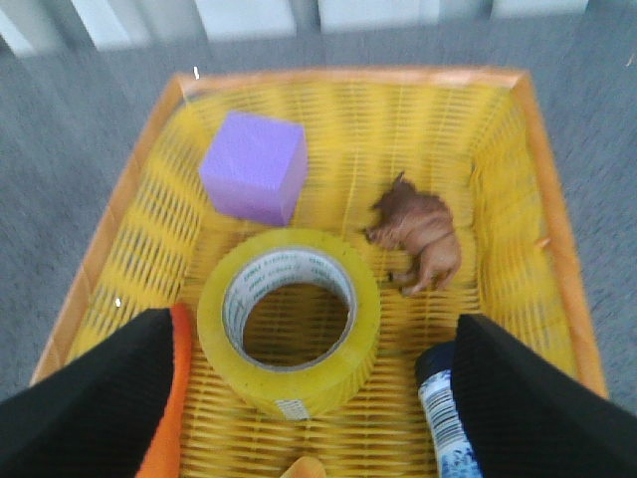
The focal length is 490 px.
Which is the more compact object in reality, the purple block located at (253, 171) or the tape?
purple block
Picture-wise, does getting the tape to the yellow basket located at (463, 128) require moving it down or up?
up
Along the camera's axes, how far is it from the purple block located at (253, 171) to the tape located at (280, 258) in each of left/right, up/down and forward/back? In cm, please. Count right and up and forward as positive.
[2.0, -5.9, -1.5]
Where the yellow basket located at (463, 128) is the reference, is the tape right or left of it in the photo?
left
